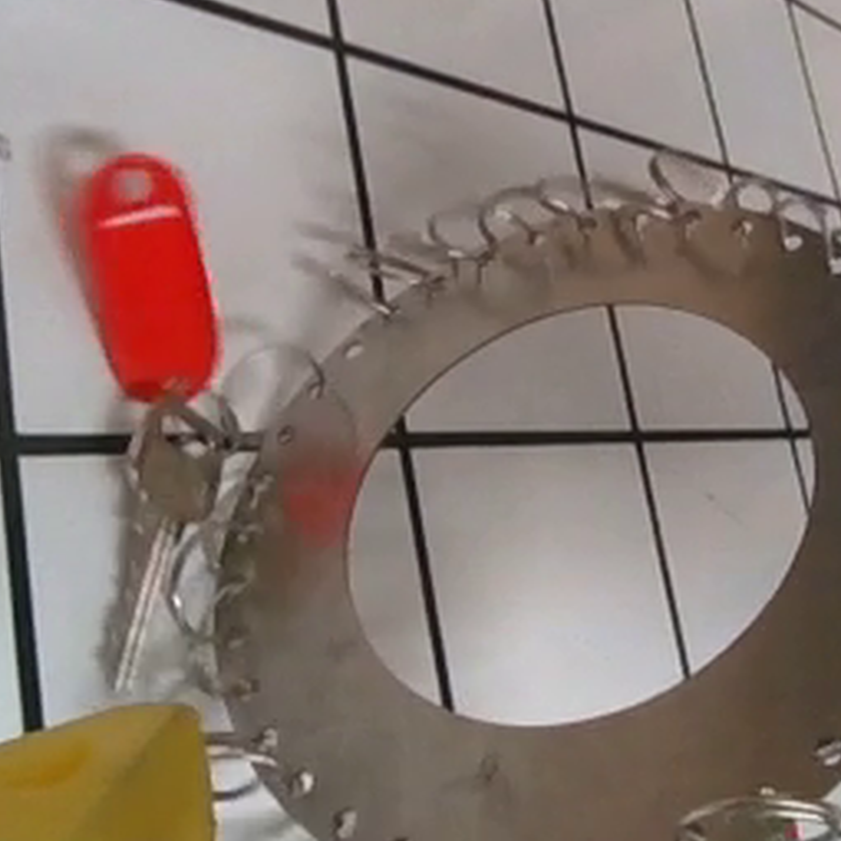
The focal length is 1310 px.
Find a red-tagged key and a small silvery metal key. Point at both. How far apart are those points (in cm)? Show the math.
Red-tagged key: at (140, 242), depth ≈ 24.4 cm
Small silvery metal key: at (179, 450), depth ≈ 24.8 cm
Gap in the image plane ≈ 4.0 cm
Depth gap = 24.8 − 24.4 = 0.4 cm
Total distance = √(gap in the image plane² + depth gap²) = √(4.0² + 0.4²) = 4.0 cm
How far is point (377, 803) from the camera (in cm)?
18.9
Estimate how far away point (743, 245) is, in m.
0.21
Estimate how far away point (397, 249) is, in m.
0.32
